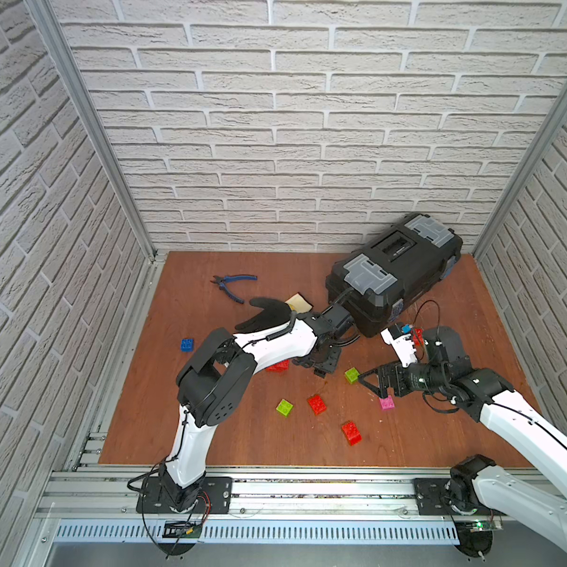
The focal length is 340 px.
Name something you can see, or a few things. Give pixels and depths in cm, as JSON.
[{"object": "blue handled pliers", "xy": [222, 282], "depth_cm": 112.5}, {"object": "red lego brick", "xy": [352, 433], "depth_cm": 83.2}, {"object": "black plastic toolbox", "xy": [411, 253], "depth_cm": 99.8}, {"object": "green lego brick", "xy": [284, 407], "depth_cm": 86.8}]
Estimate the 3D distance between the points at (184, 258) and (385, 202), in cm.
71.9
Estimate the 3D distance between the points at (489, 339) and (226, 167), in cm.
93.3
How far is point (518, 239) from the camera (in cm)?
104.9
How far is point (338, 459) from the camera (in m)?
0.81
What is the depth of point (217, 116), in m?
0.90
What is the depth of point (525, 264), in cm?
101.3
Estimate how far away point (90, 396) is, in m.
0.93
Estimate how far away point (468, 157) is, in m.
0.99
